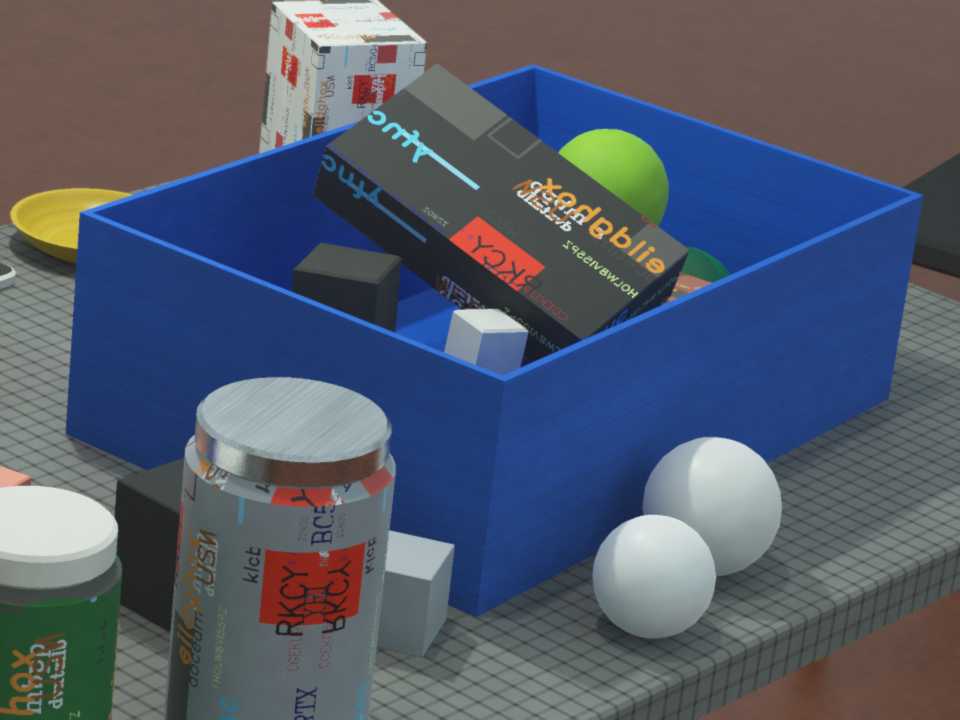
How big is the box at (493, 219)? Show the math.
Real size ≈ 17.0 cm
Edge pixels: (360, 121), (628, 319)
Size in the image = √((628 − 360)² + (319 − 121)²) = 333 px
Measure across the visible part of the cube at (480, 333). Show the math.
Real size ≈ 3.8 cm
Edge pixels: (451, 322), (523, 351)
Size in the image = √((523 − 451)² + (351 − 322)²) = 78 px
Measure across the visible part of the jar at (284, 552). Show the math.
Real size ≈ 8.6 cm
Edge pixels: (178, 544), (385, 561)
Size in the image = √((385 − 178)² + (561 − 544)²) = 208 px
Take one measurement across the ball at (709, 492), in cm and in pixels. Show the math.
Real size ≈ 6.5 cm
Edge pixels: (665, 456), (770, 542)
Size in the image = √((770 − 665)² + (542 − 456)²) = 136 px
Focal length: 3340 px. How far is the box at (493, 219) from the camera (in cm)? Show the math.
Depth = focal length × real size ÷ size in the image = 3340 × 17.0 ÷ 333 = 170.5 cm
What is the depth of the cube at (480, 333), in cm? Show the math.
Depth = focal length × real size ÷ size in the image = 3340 × 3.8 ÷ 78 = 162.7 cm
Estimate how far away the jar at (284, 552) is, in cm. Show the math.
Depth = focal length × real size ÷ size in the image = 3340 × 8.6 ÷ 208 = 138.1 cm
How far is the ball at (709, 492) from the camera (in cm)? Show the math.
Depth = focal length × real size ÷ size in the image = 3340 × 6.5 ÷ 136 = 159.6 cm
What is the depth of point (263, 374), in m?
1.590
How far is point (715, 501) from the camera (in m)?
1.574
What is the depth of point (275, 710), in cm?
137.7
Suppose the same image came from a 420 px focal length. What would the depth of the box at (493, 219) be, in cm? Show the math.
Depth = focal length × real size ÷ size in the image = 420 × 17.0 ÷ 333 = 21.4 cm
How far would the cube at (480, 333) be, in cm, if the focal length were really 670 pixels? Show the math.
Depth = focal length × real size ÷ size in the image = 670 × 3.8 ÷ 78 = 32.6 cm
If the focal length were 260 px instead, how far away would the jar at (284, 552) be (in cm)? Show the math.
Depth = focal length × real size ÷ size in the image = 260 × 8.6 ÷ 208 = 10.8 cm
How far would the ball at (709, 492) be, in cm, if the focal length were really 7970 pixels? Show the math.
Depth = focal length × real size ÷ size in the image = 7970 × 6.5 ÷ 136 = 380.9 cm
